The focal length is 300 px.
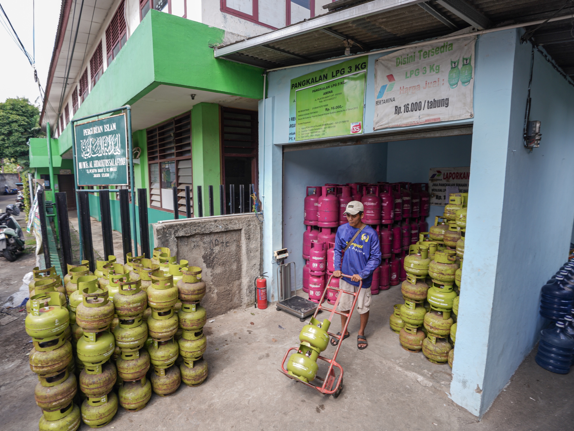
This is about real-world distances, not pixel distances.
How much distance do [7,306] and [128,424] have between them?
4863mm

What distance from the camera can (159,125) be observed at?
28.7 feet

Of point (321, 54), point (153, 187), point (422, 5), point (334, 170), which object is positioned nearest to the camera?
point (422, 5)

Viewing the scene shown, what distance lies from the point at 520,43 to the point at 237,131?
17.2 feet

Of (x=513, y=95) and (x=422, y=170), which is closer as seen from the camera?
(x=513, y=95)

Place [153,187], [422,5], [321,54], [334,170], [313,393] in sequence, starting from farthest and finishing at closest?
[153,187] > [334,170] > [321,54] > [313,393] > [422,5]

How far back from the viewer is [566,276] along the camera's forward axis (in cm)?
528

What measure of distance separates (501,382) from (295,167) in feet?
15.3

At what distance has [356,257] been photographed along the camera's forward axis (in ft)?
15.1

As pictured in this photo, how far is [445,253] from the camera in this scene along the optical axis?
167 inches

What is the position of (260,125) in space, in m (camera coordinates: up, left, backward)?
(1.76, 0.53, -5.91)

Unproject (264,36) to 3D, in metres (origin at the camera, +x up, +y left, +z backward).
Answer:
(2.51, 0.31, -4.23)

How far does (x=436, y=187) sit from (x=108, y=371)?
770 centimetres

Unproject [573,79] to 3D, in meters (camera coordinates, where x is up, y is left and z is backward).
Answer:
(2.14, -4.51, -4.90)

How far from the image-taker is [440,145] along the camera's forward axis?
757 centimetres

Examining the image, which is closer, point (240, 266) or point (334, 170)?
point (240, 266)

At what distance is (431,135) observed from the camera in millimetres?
3715

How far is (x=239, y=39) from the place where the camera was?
219 inches

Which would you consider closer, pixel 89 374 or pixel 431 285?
pixel 89 374

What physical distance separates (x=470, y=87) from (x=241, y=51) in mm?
3274

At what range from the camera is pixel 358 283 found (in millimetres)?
4592

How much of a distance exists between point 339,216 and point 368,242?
6.32ft

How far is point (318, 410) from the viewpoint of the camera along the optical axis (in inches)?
133
